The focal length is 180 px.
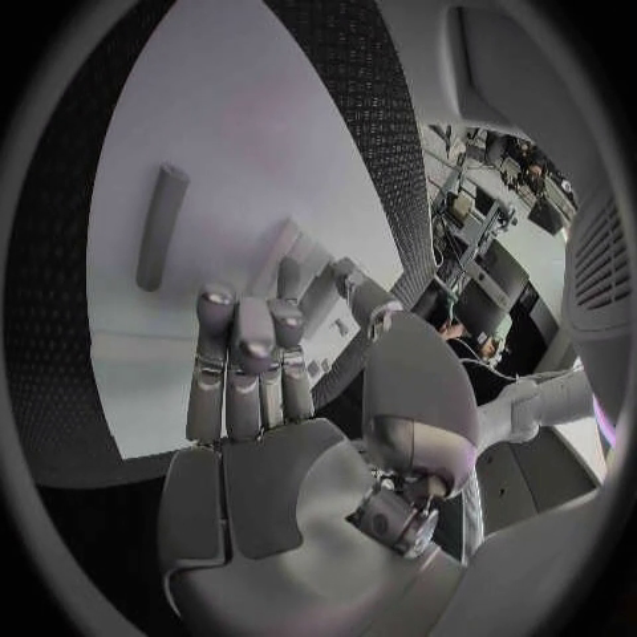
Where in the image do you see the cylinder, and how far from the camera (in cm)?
(161, 227), 6.0 cm

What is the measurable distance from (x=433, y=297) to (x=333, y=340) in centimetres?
131.8

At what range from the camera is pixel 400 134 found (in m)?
0.121

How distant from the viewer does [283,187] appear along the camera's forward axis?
3.99 inches

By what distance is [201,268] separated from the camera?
0.099 m

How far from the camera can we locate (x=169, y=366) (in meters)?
0.121

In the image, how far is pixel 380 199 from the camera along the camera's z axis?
0.162m

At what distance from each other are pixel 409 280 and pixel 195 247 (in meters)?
0.429

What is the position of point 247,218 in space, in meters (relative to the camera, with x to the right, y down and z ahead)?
(-0.041, -0.049, 0.100)

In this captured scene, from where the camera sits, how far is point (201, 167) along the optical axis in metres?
0.067

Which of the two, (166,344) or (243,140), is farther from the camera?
(166,344)

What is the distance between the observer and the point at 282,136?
81 mm

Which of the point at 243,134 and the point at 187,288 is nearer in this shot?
the point at 243,134

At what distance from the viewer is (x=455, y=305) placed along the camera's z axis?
0.963 metres

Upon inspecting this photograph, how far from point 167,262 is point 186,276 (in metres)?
0.015

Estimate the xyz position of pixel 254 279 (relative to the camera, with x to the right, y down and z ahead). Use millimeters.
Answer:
(-45, -23, 131)

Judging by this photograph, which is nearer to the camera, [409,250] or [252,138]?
[252,138]

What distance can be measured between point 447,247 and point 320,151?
148.9 cm
